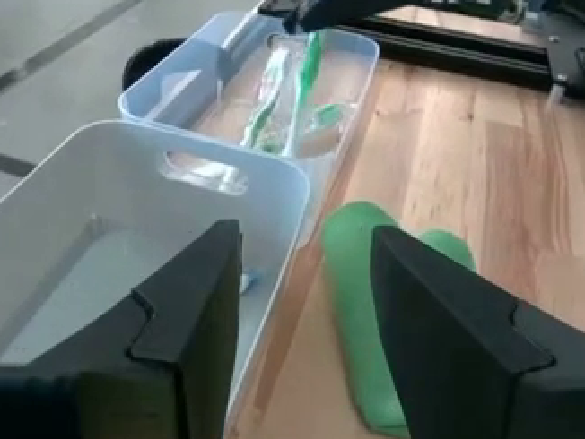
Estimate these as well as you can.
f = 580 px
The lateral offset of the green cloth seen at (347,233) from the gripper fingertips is four centimetres right.
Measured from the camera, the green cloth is thirty-five centimetres away.
